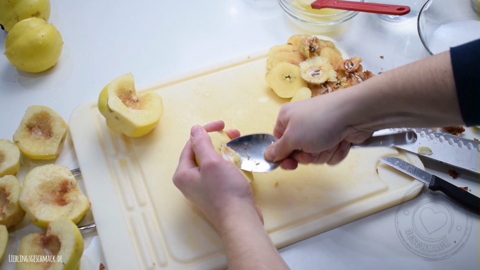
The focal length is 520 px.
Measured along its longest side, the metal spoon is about 19.1 cm.
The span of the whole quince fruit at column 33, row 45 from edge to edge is 6.7 cm.
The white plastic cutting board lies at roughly 52.8 cm from the camera.
